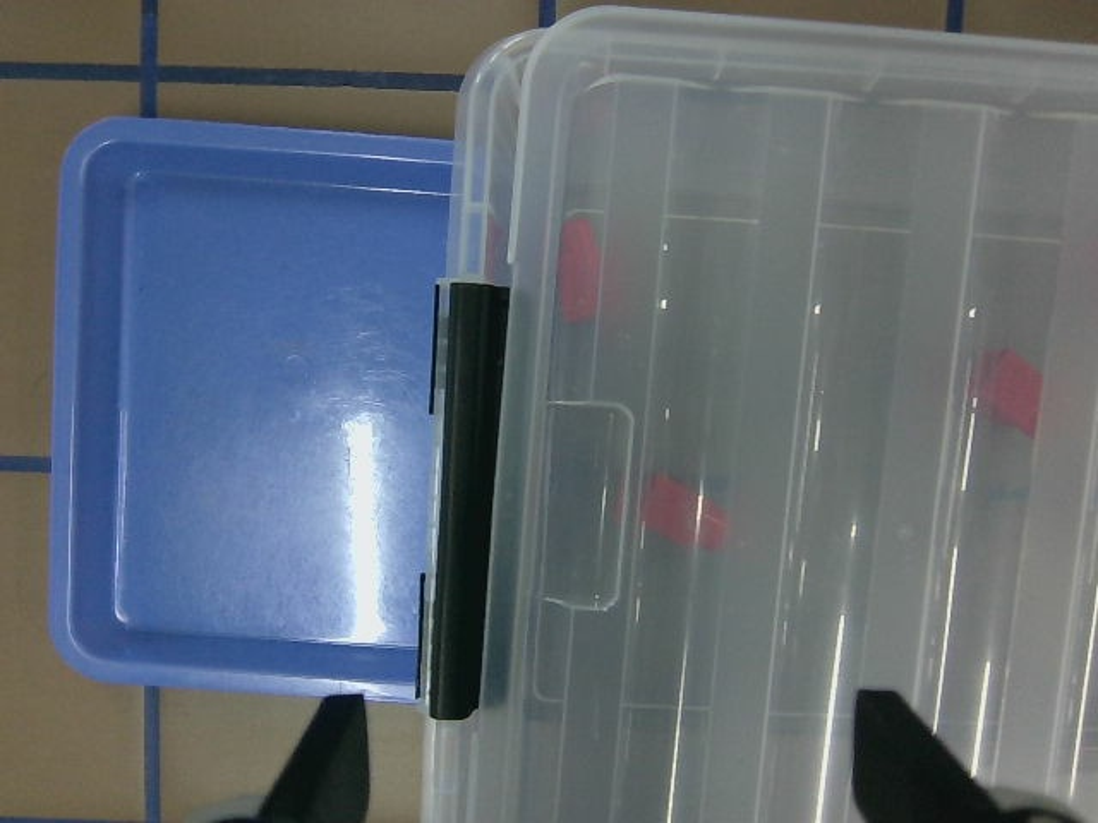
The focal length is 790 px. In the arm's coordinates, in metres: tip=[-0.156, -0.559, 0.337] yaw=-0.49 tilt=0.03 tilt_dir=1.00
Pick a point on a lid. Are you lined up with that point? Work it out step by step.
Lid: at (249, 270)
Where the gripper would land: (572, 468)
Error right in the image ≈ -0.196 m
Error up in the image ≈ 0.125 m
Image right, in the arm's axes = (cos(yaw), sin(yaw)) = (cos(-0.49), sin(-0.49)) = (0.882, -0.471)
Image up, in the arm's axes = (-sin(yaw), cos(yaw)) = (0.471, 0.882)
Move = error right * image right + error up * image up = -0.196 * (0.882, -0.471) + 0.125 * (0.471, 0.882) = (-0.114, 0.203) m
Target = tip + move = (-0.156, -0.559) + (-0.114, 0.203) = (-0.270, -0.356) m
Length of the move = sqrt((-0.114)^2 + 0.203^2) = 0.233 m
Lined up (within 0.02 m)? 0.233 >= 0.02, so no
